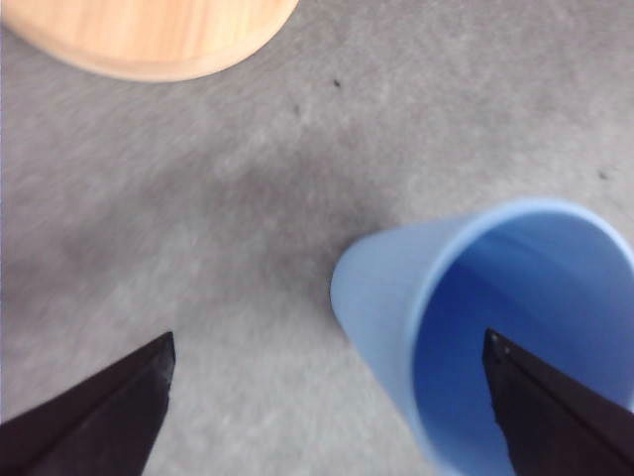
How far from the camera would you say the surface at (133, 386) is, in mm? 95 millimetres, roughly.
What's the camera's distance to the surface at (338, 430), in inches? That's 8.8 inches.
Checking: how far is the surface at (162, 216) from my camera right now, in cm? Estimated at 19.8 centimetres.
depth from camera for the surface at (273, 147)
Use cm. 21.0 centimetres, roughly.
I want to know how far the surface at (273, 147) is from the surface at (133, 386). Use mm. 138 millimetres or so.
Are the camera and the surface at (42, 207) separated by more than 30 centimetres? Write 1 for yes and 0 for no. 0
